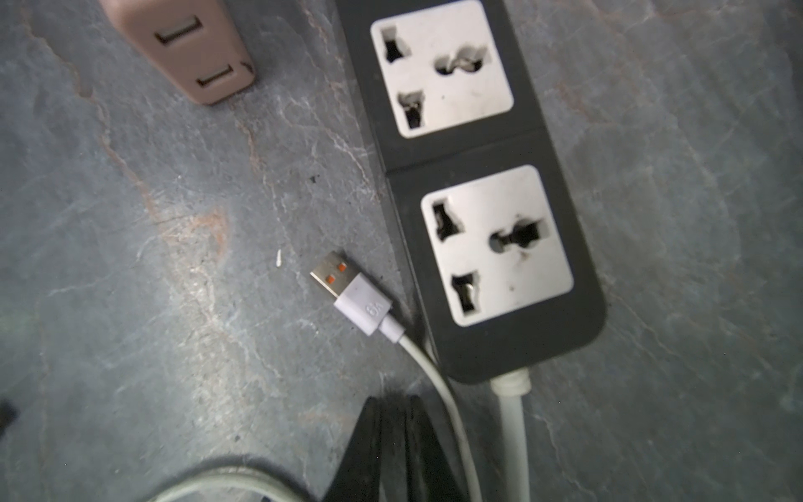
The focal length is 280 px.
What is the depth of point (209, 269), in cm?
10.1
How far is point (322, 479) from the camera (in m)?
0.095
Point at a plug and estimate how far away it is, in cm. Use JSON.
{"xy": [182, 34], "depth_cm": 8.1}
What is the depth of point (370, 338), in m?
0.101
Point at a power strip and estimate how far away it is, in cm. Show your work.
Location: (511, 298)
Opposite edges: (391, 196), (551, 143)
Size in pixels = sqrt((551 - 391)**2 + (196 - 143)**2) = 169 px
Actual size ~ 4.7 cm
Depth = focal length * actual size / size in pixels = 280 * 4.7 / 169 = 7.8 cm
